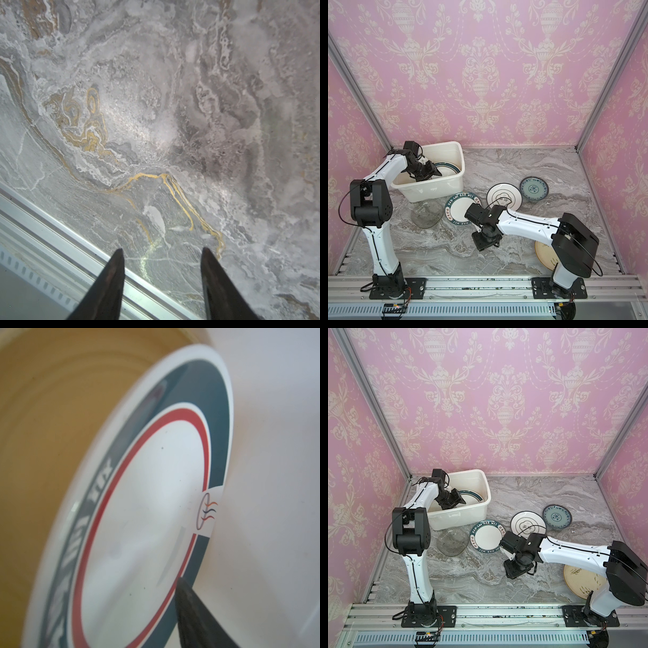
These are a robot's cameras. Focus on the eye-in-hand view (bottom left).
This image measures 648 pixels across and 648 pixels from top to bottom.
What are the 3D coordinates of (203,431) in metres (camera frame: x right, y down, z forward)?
(0.026, -0.033, 0.120)

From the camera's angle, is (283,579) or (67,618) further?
(283,579)

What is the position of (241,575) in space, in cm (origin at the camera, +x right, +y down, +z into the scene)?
(7.1, 7.4, 17.9)

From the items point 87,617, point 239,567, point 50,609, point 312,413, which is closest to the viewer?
point 50,609

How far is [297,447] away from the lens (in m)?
0.145

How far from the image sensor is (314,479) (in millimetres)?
142

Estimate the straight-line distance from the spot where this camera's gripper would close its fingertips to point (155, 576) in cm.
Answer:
4.9

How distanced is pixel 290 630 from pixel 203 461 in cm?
13.6

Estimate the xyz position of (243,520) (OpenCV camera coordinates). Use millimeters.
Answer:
(73, 28, 177)

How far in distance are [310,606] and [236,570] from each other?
1.92 inches

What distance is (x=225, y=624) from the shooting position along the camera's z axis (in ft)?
0.572

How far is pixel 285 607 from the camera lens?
0.518ft

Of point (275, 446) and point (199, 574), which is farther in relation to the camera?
point (199, 574)

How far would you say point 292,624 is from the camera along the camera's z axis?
15.5 cm

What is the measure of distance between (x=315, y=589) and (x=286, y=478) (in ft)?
0.242

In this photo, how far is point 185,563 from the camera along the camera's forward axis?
0.176m

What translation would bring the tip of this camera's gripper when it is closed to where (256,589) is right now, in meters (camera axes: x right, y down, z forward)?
(0.097, 0.031, 0.078)

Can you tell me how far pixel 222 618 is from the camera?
178 millimetres

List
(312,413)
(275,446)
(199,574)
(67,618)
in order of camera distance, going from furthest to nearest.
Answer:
1. (199,574)
2. (275,446)
3. (312,413)
4. (67,618)

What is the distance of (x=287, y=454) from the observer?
0.491ft

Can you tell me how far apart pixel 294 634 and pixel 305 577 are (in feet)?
0.138

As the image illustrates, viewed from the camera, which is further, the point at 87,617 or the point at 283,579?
the point at 283,579

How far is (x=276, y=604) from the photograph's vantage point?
0.161 meters

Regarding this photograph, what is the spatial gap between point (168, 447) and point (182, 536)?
0.083 meters

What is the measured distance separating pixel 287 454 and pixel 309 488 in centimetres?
2.6

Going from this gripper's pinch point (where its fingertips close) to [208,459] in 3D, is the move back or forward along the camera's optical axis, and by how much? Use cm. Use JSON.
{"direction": "forward", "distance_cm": 5.2}

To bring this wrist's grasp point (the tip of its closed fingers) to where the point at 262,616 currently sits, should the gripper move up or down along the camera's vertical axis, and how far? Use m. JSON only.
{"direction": "down", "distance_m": 0.050}
